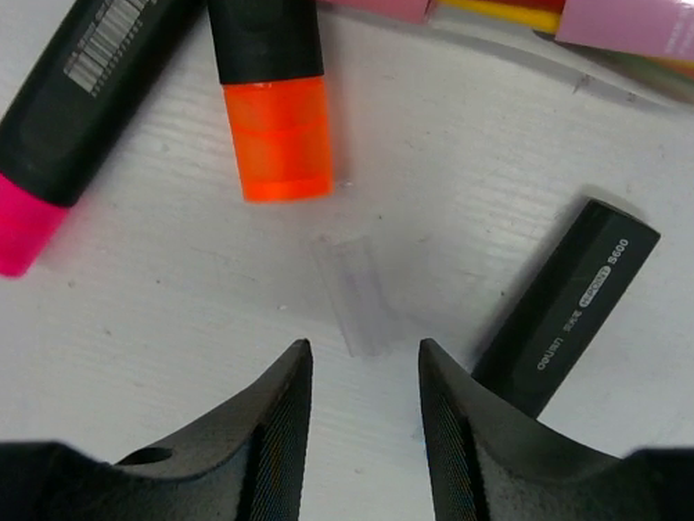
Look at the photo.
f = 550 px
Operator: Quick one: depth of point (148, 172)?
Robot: Approximately 16.8 centimeters
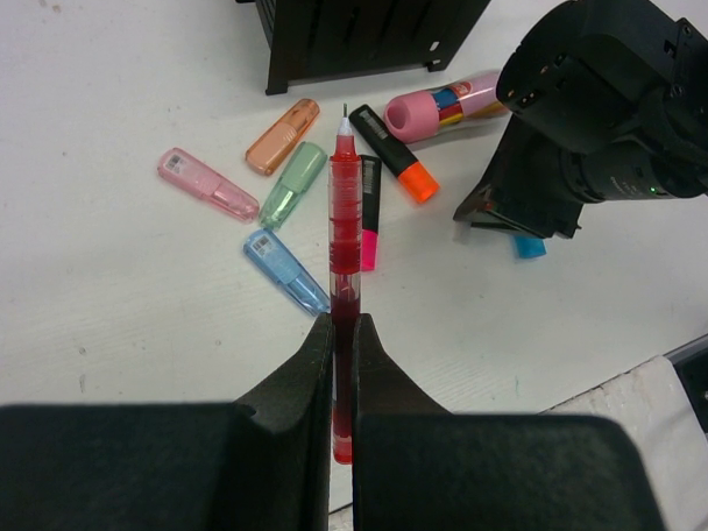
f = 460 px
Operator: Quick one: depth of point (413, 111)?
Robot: Approximately 39.4 centimeters
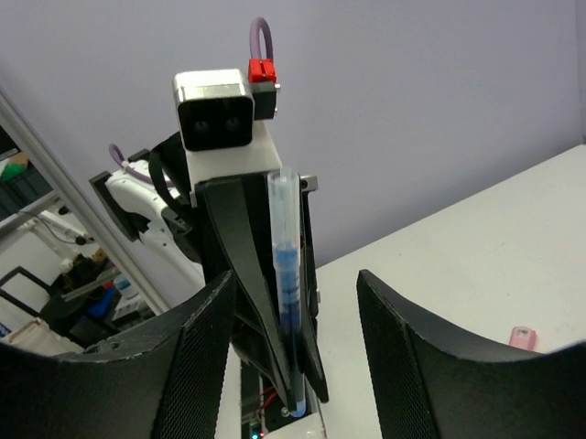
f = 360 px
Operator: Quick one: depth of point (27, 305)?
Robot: Approximately 185.5 centimeters
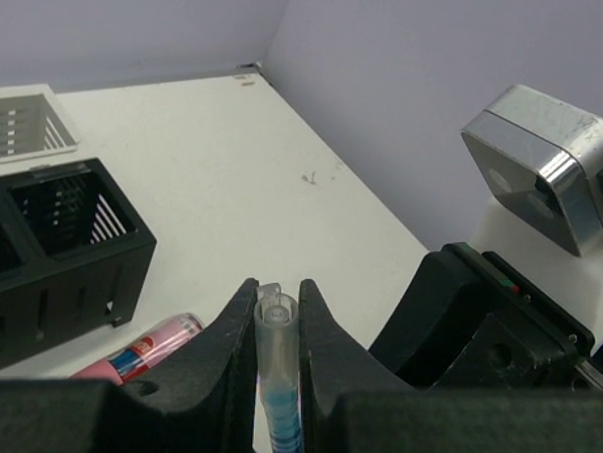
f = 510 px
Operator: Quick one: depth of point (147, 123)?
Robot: Approximately 72.9 centimeters
